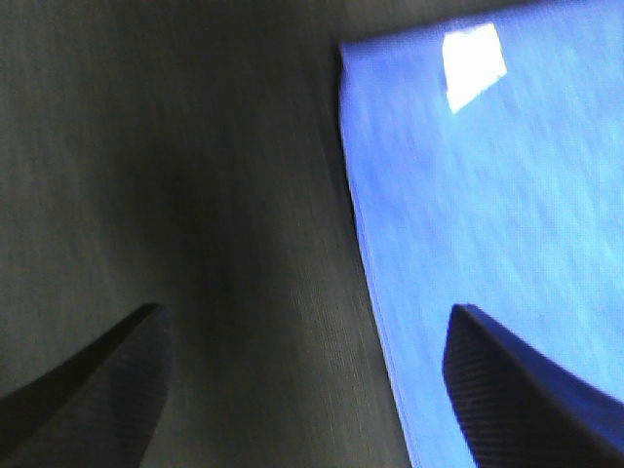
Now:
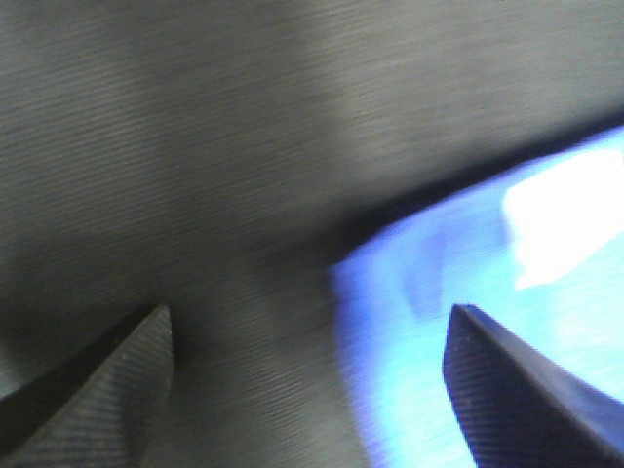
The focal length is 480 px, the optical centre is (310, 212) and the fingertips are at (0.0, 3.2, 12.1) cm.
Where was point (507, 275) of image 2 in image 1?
[444, 98]
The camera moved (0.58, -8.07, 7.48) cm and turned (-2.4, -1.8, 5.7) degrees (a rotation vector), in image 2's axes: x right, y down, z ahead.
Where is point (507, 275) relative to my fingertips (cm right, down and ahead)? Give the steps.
Same point in image 1: (444, 98)
Lens distortion: small
Without the rotation = (444, 98) rotated by (2.4, 1.8, -5.7) degrees = (449, 62)
Parallax in y = 62 - 275 = -213 px
Pixels from centre = 62 - 212 = -150 px
Depth = (focal length · move down - pixels from centre · move ahead) / parallax = (480 · (-8.07) - (-150) · 7.48) / (-213) = (-3873.6 - (-1122)) / (-213) = -2751.6 / (-213) = 12.9 cm
Right of the camera = (x - centre x) · depth / focal length = (507 - 310) · 12.9 / 480 = 5.3 cm
Down from the camera = (y - centre y) · depth / focal length = (275 - 212) · 12.9 / 480 = 1.7 cm
Offset = (right, down, depth) - fingertips = (5.3, 1.7, 12.9) - (0.0, 3.2, 12.1) = (5.3, -1.5, 0.8) cm
Between the fingers? no
